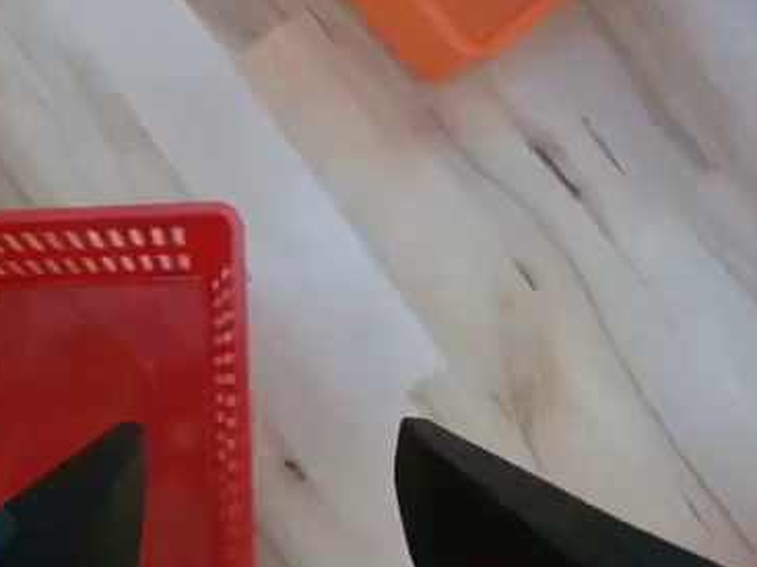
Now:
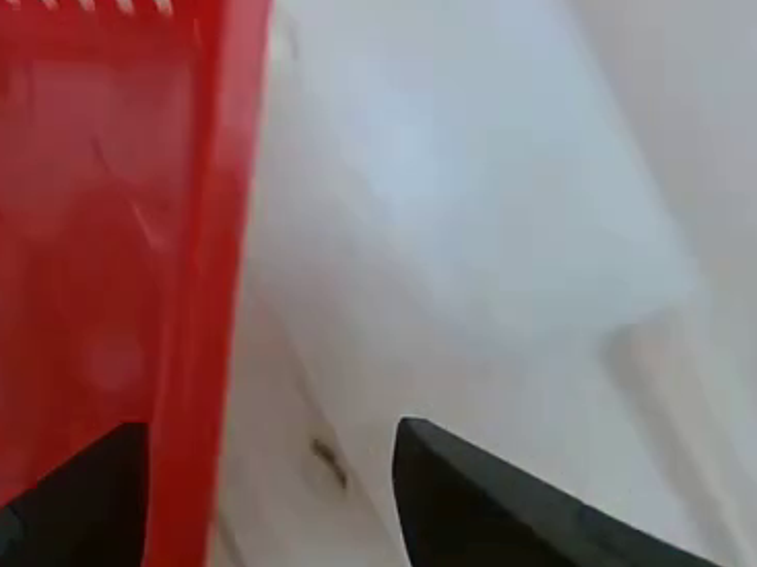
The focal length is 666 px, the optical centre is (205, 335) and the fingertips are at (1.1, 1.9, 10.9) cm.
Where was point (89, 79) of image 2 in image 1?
[161, 303]
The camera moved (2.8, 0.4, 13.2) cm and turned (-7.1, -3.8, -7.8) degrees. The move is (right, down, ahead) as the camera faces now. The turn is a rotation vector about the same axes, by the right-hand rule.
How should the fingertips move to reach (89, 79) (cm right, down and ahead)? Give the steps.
In image 1: (161, 303)
Lens distortion: small
Corrected for the turn = (161, 303) rotated by (7.1, 3.8, 7.8) degrees = (215, 217)
Disparity in y = 217 − 79 = 138 px
Pixels from centre = 217 − 335 = -118 px
Depth = (focal length × move down − pixels from centre × move ahead) / disparity = (666 × 0.4 − (-118) × 13.2) / 138 = (266.4 − (-1557.6)) / 138 = 1824 / 138 = 13.2 cm
Right of the camera = (x − centre x) × depth / focal length = (89 − 205) × 13.2 / 666 = -2.3 cm
Down from the camera = (y − centre y) × depth / focal length = (79 − 335) × 13.2 / 666 = -5.1 cm
Offset = (right, down, depth) − fingertips = (-2.3, -5.1, 13.2) − (1.1, 1.9, 10.9) = (-3.4, -7.0, 2.3) cm
Between the fingers? no
